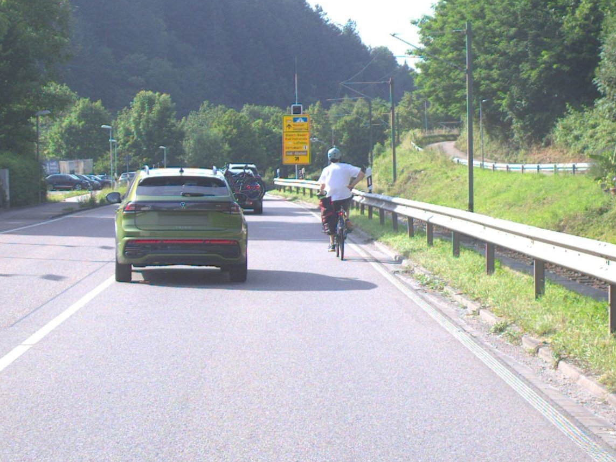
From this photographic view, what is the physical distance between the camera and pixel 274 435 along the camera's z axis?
10.5m

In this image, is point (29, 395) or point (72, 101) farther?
point (72, 101)

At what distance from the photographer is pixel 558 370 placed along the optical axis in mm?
14034

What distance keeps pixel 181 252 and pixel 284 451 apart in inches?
507

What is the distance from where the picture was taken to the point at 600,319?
1628cm

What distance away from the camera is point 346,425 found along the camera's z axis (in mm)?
10935

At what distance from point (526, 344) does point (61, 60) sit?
57951 millimetres

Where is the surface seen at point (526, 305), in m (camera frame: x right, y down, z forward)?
(2.09, 0.71, 17.70)

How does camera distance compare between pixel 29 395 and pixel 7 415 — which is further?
pixel 29 395

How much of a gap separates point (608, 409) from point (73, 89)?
61.6m

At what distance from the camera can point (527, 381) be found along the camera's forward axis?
13.1 meters

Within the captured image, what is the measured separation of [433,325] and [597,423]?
6.69 metres

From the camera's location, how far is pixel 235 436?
10448 millimetres

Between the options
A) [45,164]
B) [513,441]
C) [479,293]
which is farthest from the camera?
[45,164]

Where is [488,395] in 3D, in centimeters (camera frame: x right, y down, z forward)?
(121, 109, 1241)

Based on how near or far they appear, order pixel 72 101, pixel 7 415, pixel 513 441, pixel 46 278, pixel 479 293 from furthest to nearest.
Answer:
pixel 72 101 → pixel 46 278 → pixel 479 293 → pixel 7 415 → pixel 513 441

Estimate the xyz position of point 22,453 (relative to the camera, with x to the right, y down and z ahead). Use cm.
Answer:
(-151, 117, 982)

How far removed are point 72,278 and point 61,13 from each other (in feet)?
161

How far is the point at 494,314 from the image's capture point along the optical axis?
18.8 meters

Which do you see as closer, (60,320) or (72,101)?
(60,320)

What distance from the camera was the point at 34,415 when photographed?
36.8ft

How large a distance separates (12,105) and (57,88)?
6309 mm

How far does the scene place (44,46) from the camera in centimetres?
6913
